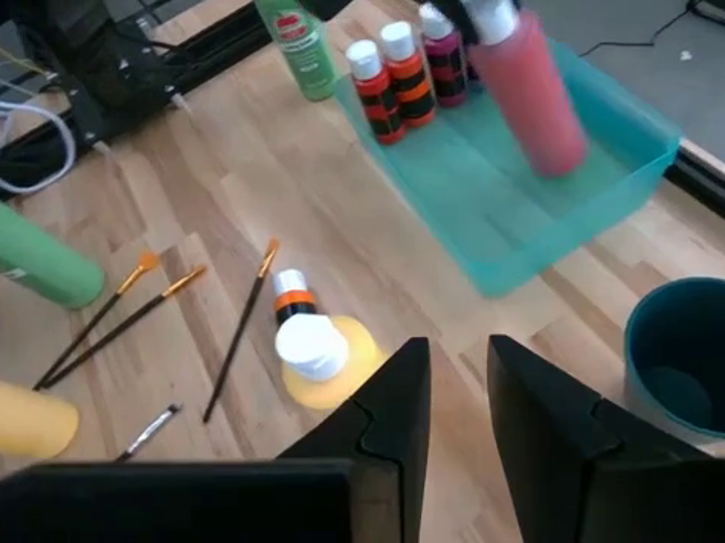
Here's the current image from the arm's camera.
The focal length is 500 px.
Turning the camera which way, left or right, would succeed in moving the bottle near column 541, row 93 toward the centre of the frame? Right.
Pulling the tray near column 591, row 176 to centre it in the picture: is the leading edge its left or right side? Left.
